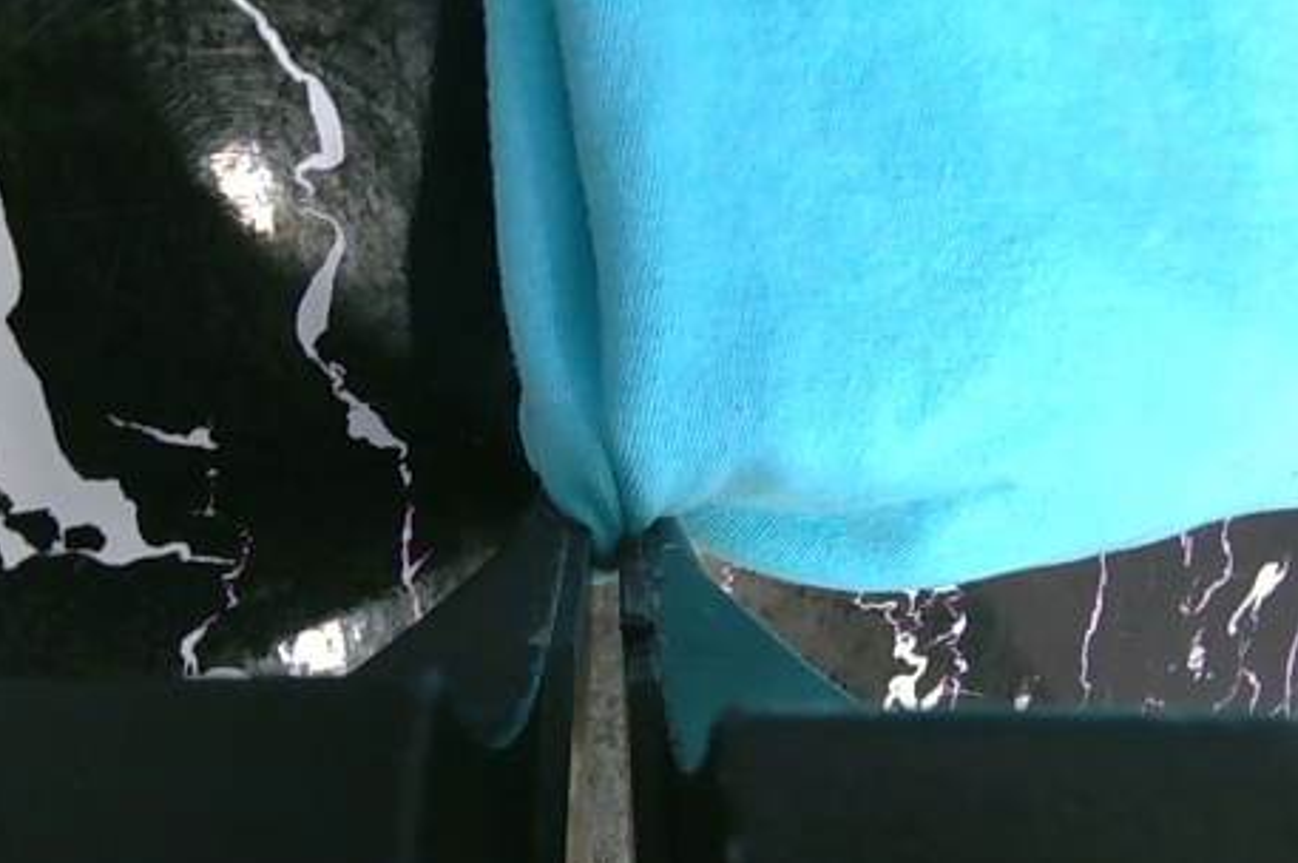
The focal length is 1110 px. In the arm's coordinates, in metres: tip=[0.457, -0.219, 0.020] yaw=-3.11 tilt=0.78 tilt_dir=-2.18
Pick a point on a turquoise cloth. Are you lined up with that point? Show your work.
Turquoise cloth: at (1006, 66)
Spot straight below the gripper: (584, 494)
Gap right in the image ≈ 0.043 m
Gap up in the image ≈ 0.059 m
Image right, in the arm's axes = (cos(yaw), sin(yaw)) = (cos(-3.11), sin(-3.11)) = (-1.000, -0.032)
Image up, in the arm's axes = (-sin(yaw), cos(yaw)) = (0.032, -1.000)
Move = gap right · image right + gap up · image up = 0.043 · (-1.000, -0.032) + 0.059 · (0.032, -1.000) = (-0.041, -0.060) m
Goal = tip + move = (0.457, -0.219) + (-0.041, -0.060) = (0.416, -0.279) m
Distance to move = √((-0.041)² + (-0.060)²) = 0.073 m
Lined up (within 0.02 m)? 0.073 ≥ 0.02, so no
